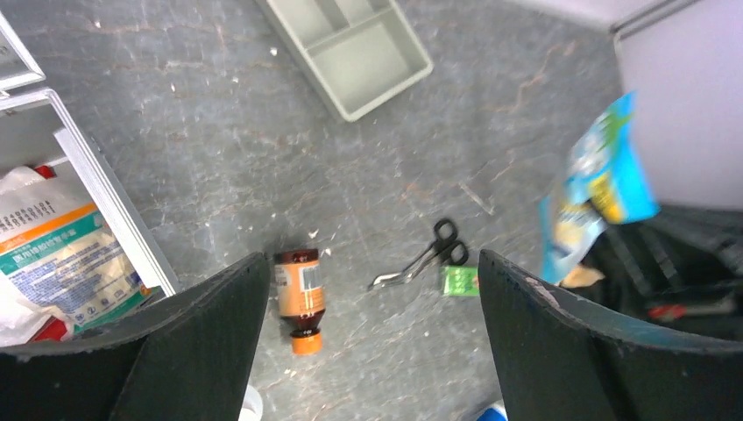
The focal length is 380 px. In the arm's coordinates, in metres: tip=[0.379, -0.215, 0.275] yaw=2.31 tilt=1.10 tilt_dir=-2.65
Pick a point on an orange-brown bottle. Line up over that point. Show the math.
Orange-brown bottle: at (298, 263)
Where the gripper would land: (262, 267)
Gap right in the image ≈ 0.026 m
Gap up in the image ≈ 0.003 m
Image right, in the arm's axes = (cos(yaw), sin(yaw)) = (cos(2.31), sin(2.31)) = (-0.674, 0.739)
Image up, in the arm's axes = (-sin(yaw), cos(yaw)) = (-0.739, -0.674)
Move = gap right × image right + gap up × image up = 0.026 × (-0.674, 0.739) + 0.003 × (-0.739, -0.674) = (-0.020, 0.017) m
New position = tip + move = (0.379, -0.215) + (-0.020, 0.017) = (0.359, -0.198) m
Distance to move = √((-0.020)² + 0.017²) = 0.026 m
Lined up before moving (within 0.02 m)? 0.026 ≥ 0.02, so no
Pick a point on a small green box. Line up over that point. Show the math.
Small green box: at (460, 276)
Where the gripper would land: (262, 267)
Gap right in the image ≈ 0.232 m
Gap up in the image ≈ -0.010 m
Image right, in the arm's axes = (cos(yaw), sin(yaw)) = (cos(2.31), sin(2.31)) = (-0.674, 0.739)
Image up, in the arm's axes = (-sin(yaw), cos(yaw)) = (-0.739, -0.674)
Move = gap right × image right + gap up × image up = 0.232 × (-0.674, 0.739) + (-0.010) × (-0.739, -0.674) = (-0.149, 0.178) m
New position = tip + move = (0.379, -0.215) + (-0.149, 0.178) = (0.230, -0.037) m
Distance to move = √((-0.149)² + 0.178²) = 0.232 m
Lined up before moving (within 0.02 m)? 0.232 ≥ 0.02, so no
